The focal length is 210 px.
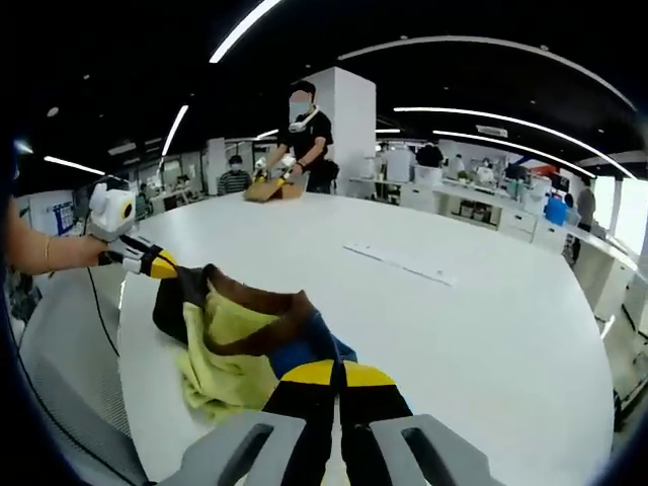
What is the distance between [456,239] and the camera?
25.00 inches

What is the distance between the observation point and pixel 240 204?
1219 millimetres

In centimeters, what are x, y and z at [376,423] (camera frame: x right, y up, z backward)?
(1.4, -5.2, -5.4)

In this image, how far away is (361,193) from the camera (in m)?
3.205

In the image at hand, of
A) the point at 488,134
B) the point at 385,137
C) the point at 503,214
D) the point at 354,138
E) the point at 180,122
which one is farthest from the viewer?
the point at 385,137

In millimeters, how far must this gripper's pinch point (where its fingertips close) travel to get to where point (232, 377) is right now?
111

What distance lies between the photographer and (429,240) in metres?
0.624

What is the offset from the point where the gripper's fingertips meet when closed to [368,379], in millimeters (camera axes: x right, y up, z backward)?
(5, 2, 41)

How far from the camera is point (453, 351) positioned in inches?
9.73

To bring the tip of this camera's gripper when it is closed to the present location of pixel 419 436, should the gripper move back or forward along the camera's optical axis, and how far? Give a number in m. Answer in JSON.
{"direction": "back", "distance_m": 0.082}

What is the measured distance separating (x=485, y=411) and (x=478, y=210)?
16.096 ft

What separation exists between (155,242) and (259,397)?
2.912ft

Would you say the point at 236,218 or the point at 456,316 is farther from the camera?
the point at 236,218

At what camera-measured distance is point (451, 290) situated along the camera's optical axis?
0.382 m

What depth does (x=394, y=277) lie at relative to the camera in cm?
43.2

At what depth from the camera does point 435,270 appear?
17.82 inches

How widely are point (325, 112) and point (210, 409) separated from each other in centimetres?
335.7

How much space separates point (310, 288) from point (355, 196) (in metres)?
2.960

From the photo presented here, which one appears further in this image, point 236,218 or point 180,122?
point 180,122

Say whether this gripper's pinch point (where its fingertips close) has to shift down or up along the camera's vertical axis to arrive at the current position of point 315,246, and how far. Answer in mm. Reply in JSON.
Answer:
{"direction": "up", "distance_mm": 95}

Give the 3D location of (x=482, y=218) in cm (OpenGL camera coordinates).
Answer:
(323.5, 93.1, -377.2)

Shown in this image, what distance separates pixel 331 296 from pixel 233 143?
637.1cm

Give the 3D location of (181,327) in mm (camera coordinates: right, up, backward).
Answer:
(-222, -97, -248)

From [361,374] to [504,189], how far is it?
6197mm

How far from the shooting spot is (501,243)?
0.622m

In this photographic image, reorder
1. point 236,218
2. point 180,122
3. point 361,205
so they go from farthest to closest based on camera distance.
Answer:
point 180,122 > point 361,205 > point 236,218

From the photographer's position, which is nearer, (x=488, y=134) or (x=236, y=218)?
(x=236, y=218)
